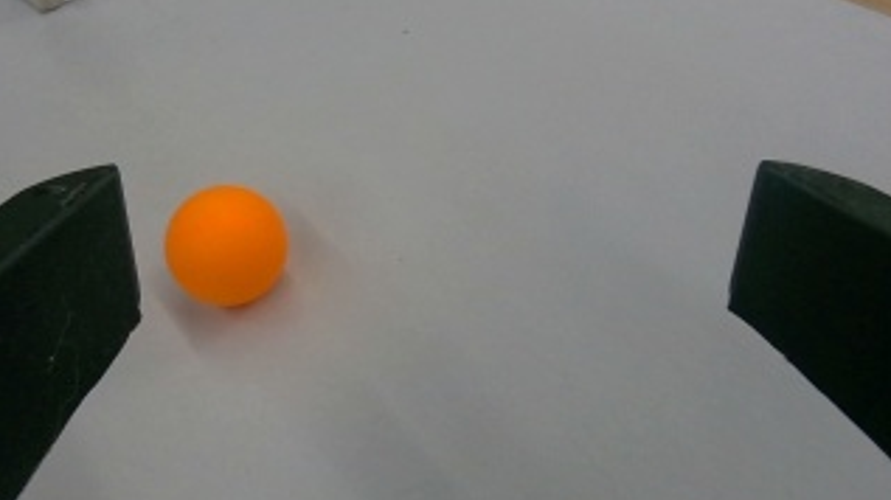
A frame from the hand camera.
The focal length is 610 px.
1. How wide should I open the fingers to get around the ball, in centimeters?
4.0 centimeters
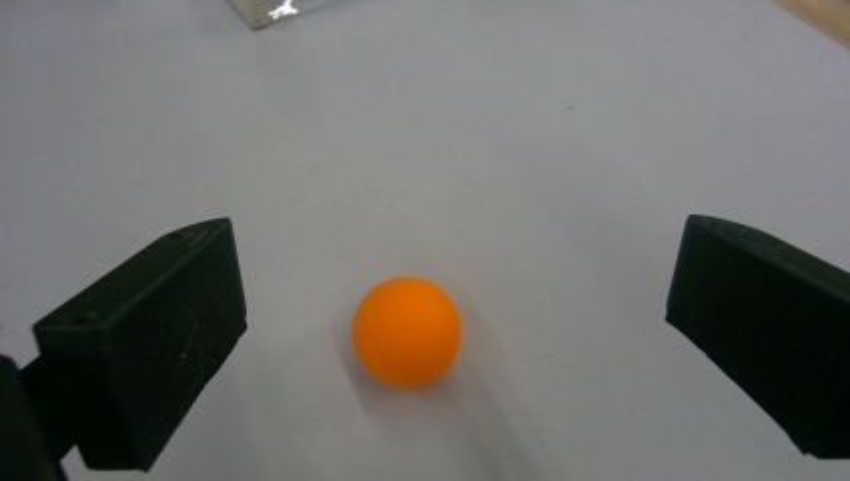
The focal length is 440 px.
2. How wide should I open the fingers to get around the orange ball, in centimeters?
3.9 centimeters
